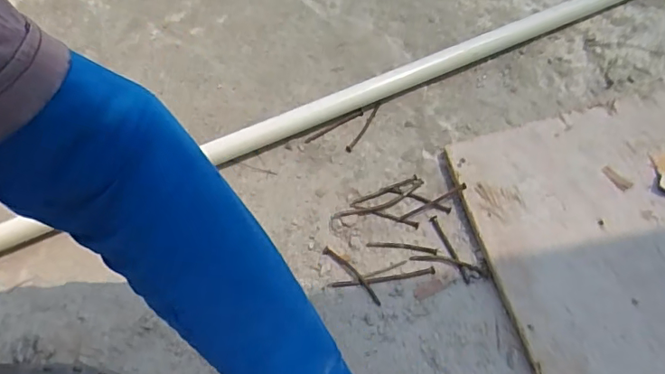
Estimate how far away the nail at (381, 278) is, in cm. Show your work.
Endpoints: (328, 286), (434, 270)
Real span ~ 10.4 cm
Span in pixels = sqrt((434 - 328)**2 + (286 - 270)**2) = 107 px
Focal length ~ 510 px
Distance from the camera = focal length * real span / span in pixels = 510 * 10.4 / 107 = 49.6 cm
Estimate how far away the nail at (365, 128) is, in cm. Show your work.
Endpoints: (380, 104), (346, 152)
Real span ~ 6.7 cm
Span in pixels = sqrt((380 - 346)**2 + (152 - 104)**2) = 59 px
Distance from the camera = focal length * real span / span in pixels = 510 * 6.7 / 59 = 57.9 cm
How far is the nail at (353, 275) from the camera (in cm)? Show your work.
Endpoints: (324, 248), (380, 302)
Real span ~ 7.6 cm
Span in pixels = sqrt((380 - 324)**2 + (302 - 248)**2) = 78 px
Distance from the camera = focal length * real span / span in pixels = 510 * 7.6 / 78 = 49.7 cm
